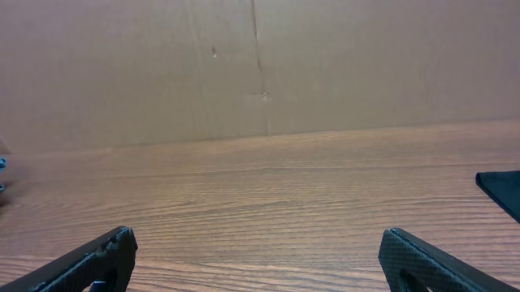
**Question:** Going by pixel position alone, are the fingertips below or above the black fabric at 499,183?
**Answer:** below

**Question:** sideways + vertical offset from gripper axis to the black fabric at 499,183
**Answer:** 33.4 cm to the right, 12.9 cm down

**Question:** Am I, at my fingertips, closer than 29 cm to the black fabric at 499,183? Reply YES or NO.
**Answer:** NO

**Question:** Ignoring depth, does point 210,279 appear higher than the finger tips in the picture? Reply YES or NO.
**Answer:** NO

